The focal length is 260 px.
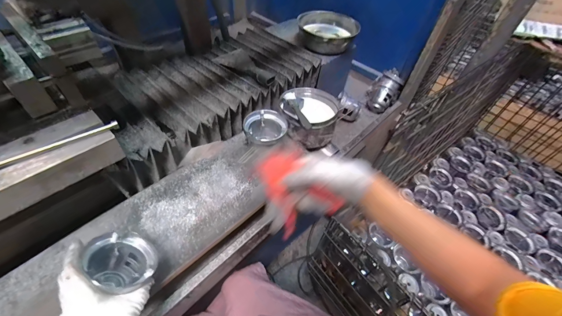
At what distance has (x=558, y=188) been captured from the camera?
96.3cm

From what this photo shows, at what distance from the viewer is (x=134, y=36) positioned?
0.667 metres

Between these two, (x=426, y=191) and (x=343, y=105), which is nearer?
(x=343, y=105)

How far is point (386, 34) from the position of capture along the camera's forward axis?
85.3 centimetres

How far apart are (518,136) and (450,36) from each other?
0.576 m

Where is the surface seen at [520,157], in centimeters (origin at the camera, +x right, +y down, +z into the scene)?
(98.5, -0.4, 106.7)

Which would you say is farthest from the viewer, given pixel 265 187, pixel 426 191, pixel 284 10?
pixel 284 10

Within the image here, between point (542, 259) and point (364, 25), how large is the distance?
928 mm

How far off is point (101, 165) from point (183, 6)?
689mm

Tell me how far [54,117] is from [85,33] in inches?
6.17

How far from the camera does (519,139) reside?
1234 millimetres

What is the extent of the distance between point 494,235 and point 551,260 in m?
0.153

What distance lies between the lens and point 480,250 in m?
0.317

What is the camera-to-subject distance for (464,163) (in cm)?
101.8

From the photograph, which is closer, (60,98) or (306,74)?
(60,98)

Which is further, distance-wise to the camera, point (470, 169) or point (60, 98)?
point (470, 169)

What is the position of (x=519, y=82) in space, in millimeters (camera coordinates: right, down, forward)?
(1249, -395, 1358)

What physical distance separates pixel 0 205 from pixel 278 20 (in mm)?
1127

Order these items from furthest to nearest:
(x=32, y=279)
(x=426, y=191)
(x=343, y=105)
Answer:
(x=426, y=191)
(x=343, y=105)
(x=32, y=279)

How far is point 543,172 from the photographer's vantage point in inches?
40.46

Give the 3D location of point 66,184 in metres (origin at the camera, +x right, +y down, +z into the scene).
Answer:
(-0.306, 0.038, 0.370)

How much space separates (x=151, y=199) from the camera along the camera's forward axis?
500mm

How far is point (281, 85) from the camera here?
659 millimetres
